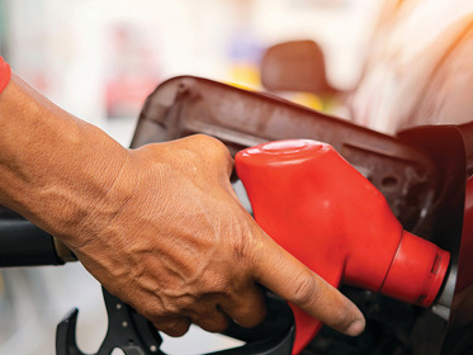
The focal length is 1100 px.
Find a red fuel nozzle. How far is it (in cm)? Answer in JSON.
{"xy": [335, 226], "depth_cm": 67.0}
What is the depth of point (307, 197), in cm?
66.8
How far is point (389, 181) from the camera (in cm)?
71.7
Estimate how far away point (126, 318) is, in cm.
71.1
